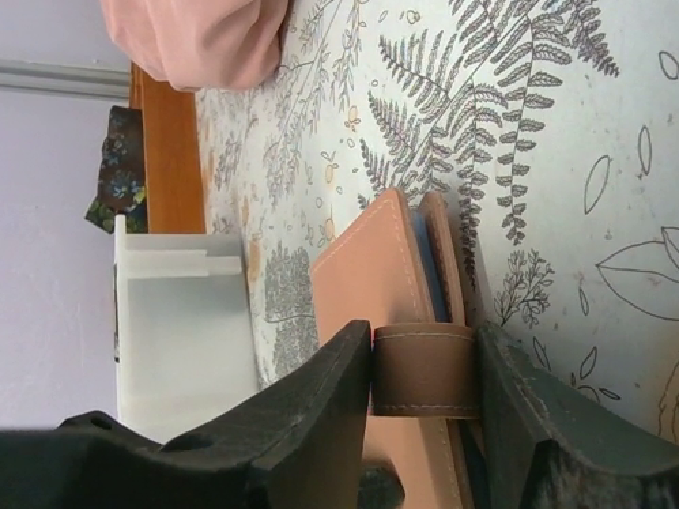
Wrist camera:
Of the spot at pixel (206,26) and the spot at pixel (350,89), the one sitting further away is the spot at pixel (206,26).
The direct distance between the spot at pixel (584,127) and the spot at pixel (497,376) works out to 5 cm.
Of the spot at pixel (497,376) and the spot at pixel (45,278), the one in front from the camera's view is the spot at pixel (497,376).
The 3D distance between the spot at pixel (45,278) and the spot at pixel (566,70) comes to 78 cm.
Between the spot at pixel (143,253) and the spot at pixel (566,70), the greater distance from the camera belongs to the spot at pixel (143,253).
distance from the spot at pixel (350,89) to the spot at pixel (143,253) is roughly 21 cm
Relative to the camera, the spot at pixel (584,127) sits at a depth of 12 cm.
